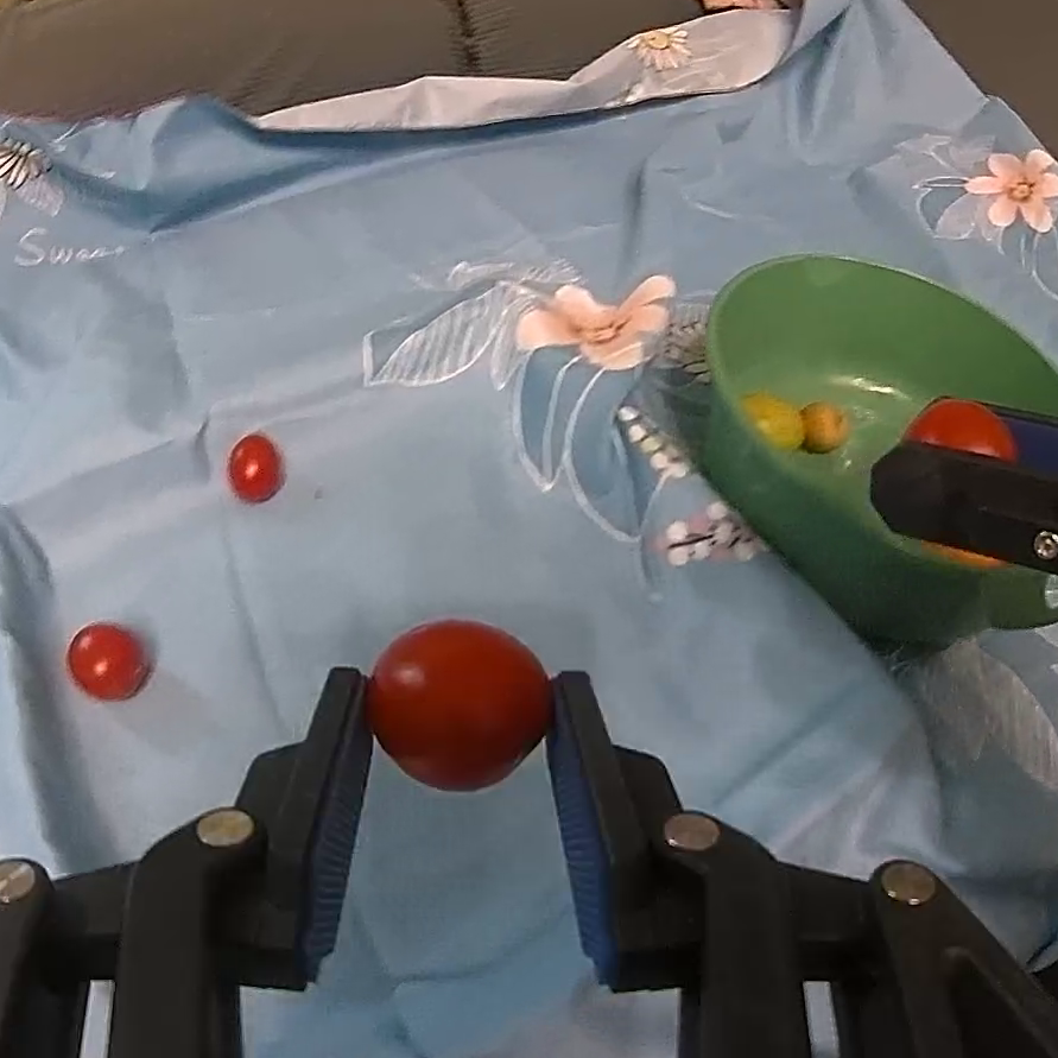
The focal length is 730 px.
**Question:** A curtain drawn across the picture starting from the right side would cover which first, the yellow-green fruit at (824,426) or the red tomato at (455,695)?
A: the red tomato
B: the yellow-green fruit
**Answer:** B

**Question:** Of the right or left border of the picture, which does the cloth at (65,314) sit nearer to?
A: left
B: right
**Answer:** A

